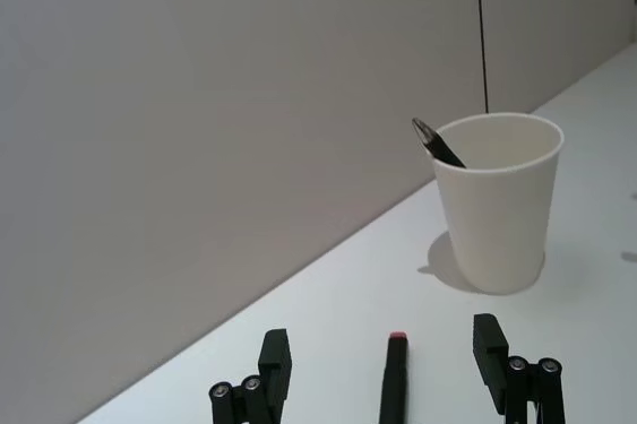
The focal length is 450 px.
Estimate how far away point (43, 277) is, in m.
0.26
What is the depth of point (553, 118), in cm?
55.6
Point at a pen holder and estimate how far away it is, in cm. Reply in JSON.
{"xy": [496, 200], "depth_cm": 27.4}
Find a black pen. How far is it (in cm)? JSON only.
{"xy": [436, 145], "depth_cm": 28.3}
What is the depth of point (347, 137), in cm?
39.7
